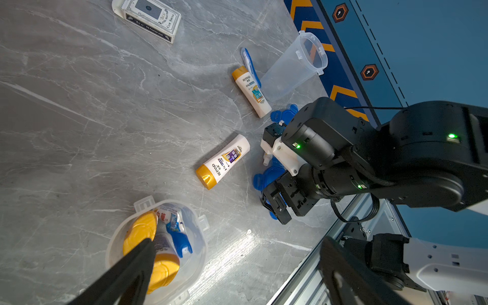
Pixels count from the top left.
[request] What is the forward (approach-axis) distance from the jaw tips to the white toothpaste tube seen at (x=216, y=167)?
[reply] About 19.9 centimeters, forward only.
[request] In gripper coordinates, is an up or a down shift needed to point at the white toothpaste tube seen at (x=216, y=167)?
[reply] Go down.
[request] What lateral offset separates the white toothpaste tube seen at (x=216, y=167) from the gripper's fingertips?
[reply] Approximately 4.1 centimeters left.
